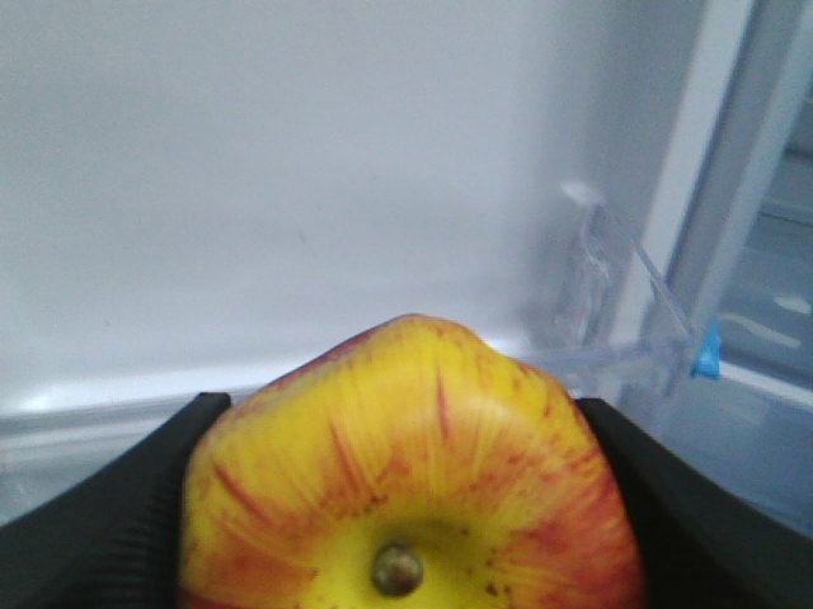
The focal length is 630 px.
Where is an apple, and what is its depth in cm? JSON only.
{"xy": [416, 470], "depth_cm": 8.1}
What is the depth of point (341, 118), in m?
0.240
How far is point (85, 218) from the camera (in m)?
0.248
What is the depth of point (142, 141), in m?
0.238
